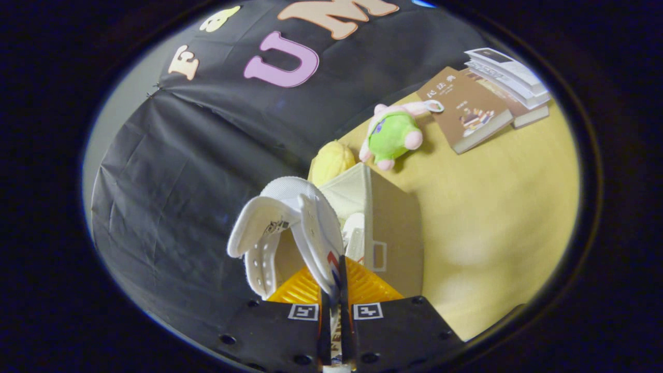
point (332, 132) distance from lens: 827 mm
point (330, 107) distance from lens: 695 mm
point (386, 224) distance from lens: 206 mm
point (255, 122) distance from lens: 775 mm
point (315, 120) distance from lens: 766 mm
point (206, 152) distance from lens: 649 mm
